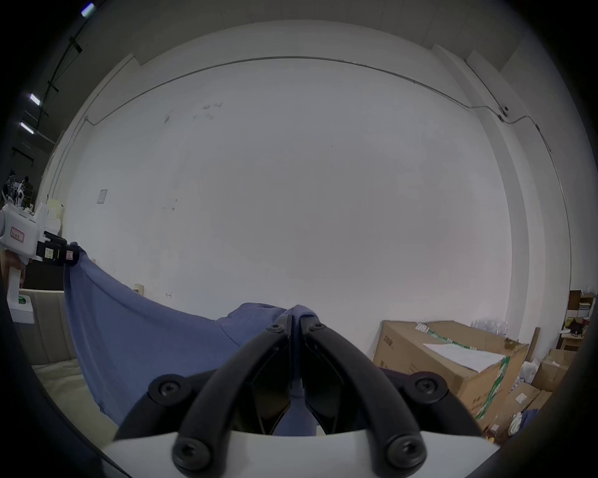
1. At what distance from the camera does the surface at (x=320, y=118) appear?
I'd say 0.999 m.
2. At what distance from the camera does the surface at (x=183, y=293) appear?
I'd say 0.881 m.
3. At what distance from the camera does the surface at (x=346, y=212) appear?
I'd say 0.903 m.
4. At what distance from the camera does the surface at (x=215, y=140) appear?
I'd say 1.018 m.
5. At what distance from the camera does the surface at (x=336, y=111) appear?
I'd say 1.003 m.
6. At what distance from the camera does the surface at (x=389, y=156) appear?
I'd say 0.937 m.
